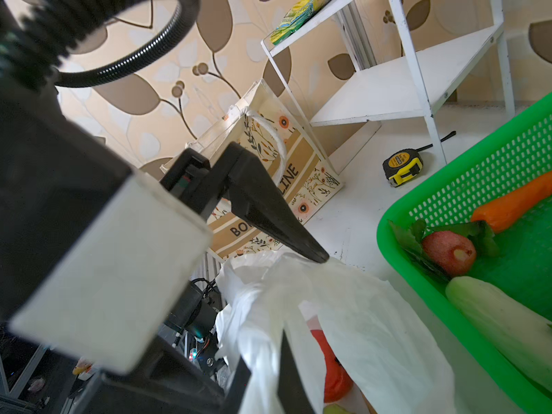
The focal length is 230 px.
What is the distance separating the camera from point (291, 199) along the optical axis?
552 millimetres

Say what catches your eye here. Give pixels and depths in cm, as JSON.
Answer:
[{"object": "tomato", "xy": [331, 373], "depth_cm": 6.7}]

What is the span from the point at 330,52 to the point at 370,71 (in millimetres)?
205

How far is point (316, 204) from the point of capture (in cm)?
59.3

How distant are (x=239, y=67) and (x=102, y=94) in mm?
360

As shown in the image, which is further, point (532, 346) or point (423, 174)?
point (423, 174)

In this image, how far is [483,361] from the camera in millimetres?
196

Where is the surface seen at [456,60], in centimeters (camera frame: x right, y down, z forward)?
(28.3, -21.6, 37.2)

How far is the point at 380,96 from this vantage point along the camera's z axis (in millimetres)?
443

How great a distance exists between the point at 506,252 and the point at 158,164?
2.436ft

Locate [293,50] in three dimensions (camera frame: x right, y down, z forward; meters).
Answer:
(0.048, -0.426, 0.666)

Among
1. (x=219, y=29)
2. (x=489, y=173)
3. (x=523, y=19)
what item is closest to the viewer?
(x=489, y=173)

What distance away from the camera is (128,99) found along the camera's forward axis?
0.581 m

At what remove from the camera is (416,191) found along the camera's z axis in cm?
33.4

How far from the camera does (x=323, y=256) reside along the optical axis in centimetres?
15.0

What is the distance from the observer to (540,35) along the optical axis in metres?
0.399

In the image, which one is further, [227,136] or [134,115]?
[134,115]

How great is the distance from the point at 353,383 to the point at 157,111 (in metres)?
0.682
